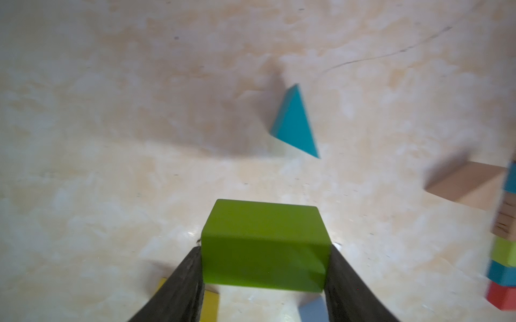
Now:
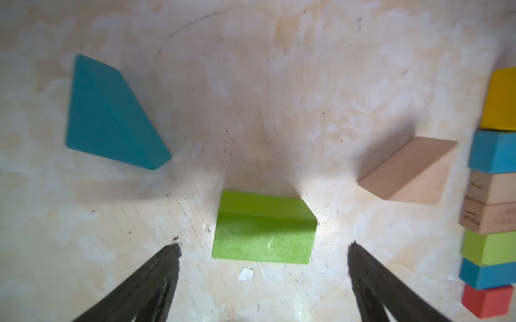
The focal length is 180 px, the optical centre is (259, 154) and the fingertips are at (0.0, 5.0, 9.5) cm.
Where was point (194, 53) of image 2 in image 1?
[336, 85]
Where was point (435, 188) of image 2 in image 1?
[488, 198]
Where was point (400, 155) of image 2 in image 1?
[458, 173]
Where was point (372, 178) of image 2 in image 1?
[438, 187]
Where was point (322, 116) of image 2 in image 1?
[408, 138]
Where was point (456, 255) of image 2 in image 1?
[485, 258]
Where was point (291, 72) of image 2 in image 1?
[394, 104]
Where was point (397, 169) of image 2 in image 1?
[460, 182]
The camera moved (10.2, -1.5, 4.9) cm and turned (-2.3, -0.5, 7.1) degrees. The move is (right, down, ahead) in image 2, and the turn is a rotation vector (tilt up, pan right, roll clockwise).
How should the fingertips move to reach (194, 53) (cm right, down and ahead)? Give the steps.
In image 1: (336, 85)
Lens distortion: small
Without the rotation = (336, 85) rotated by (2.3, 0.5, -7.1) degrees = (329, 67)
Shift in x = 329 - 194 = 135 px
Pixels from centre = 329 - 259 = 70 px
Depth = (focal length * move right - pixels from centre * move ahead) / shift = (180 * 10.2 - 70 * 4.9) / 135 = (1836 - 343) / 135 = 1493 / 135 = 11.1 cm
Right of the camera ≈ -4.0 cm
Down from the camera ≈ -5.8 cm
From the fingertips = (right, down, depth) - fingertips = (-4.0, -5.8, 11.1) - (0.0, 5.0, 9.5) = (-4.0, -10.8, 1.6) cm
Would closing now pinch that exact spot? no
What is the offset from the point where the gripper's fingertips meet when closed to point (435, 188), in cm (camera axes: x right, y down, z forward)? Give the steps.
In image 1: (488, 198)
Lens distortion: small
Without the rotation = (488, 198) rotated by (2.3, 0.5, -7.1) degrees = (494, 162)
Shift in x = 494 - 435 = 59 px
Pixels from centre = 494 - 259 = 235 px
Depth = (focal length * move right - pixels from centre * move ahead) / shift = (180 * 10.2 - 235 * 4.9) / 59 = (1836 - 1151.5) / 59 = 684.5 / 59 = 11.6 cm
Right of the camera = (x - centre x) * depth / focal length = (435 - 259) * 11.6 / 180 = 11.3 cm
Down from the camera = (y - centre y) * depth / focal length = (188 - 154) * 11.6 / 180 = 2.2 cm
From the fingertips = (right, down, depth) - fingertips = (11.3, 2.2, 11.6) - (0.0, 5.0, 9.5) = (11.3, -2.8, 2.1) cm
Would closing now pinch that exact spot? no
